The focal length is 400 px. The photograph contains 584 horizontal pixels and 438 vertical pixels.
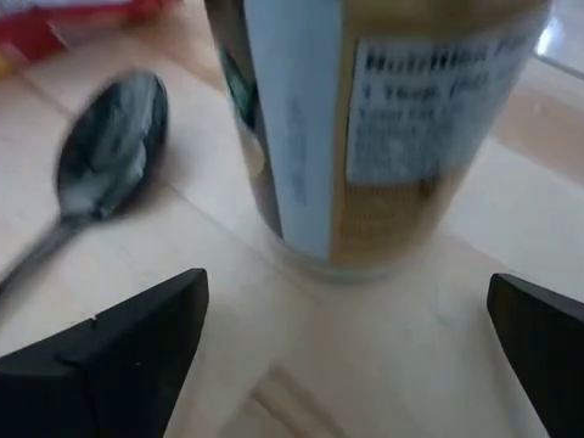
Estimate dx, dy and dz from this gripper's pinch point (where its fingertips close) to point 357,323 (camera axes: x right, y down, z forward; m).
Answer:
(0.002, 0.011, 0.005)

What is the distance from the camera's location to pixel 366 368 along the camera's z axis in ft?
0.352

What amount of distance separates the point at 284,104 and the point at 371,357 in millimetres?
77

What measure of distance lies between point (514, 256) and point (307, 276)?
0.215ft

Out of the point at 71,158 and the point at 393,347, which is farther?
the point at 71,158

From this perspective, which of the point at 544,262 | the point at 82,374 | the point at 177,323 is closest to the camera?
the point at 82,374

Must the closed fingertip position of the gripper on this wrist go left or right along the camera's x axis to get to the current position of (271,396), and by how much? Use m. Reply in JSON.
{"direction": "left", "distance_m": 0.022}

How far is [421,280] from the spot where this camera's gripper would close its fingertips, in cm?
2.5

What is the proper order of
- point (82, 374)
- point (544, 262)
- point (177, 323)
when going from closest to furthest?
point (82, 374), point (177, 323), point (544, 262)

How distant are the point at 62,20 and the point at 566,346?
19.6 cm

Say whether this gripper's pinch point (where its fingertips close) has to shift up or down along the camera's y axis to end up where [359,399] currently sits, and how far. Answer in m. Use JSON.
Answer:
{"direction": "down", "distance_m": 0.029}

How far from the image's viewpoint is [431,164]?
0.223 feet

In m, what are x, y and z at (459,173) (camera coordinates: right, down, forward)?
(0.033, -0.009, 0.077)

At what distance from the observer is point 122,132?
0.433 feet

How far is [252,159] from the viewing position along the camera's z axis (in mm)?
86

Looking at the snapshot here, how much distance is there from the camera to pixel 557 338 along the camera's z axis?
0.077 meters

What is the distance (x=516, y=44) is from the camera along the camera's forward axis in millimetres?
52

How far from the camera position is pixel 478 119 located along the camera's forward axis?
63 millimetres

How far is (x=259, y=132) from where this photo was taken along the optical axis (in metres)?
0.073

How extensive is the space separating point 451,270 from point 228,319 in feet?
0.228

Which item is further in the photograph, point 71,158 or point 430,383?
point 71,158

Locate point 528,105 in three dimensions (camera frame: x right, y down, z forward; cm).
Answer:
(9.4, -4.5, 15.2)

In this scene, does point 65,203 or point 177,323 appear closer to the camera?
point 177,323

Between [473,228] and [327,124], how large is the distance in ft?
0.284

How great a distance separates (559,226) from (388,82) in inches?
4.20

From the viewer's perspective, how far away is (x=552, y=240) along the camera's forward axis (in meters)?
0.122

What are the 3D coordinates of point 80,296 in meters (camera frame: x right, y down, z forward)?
(-0.064, 0.023, 0.123)
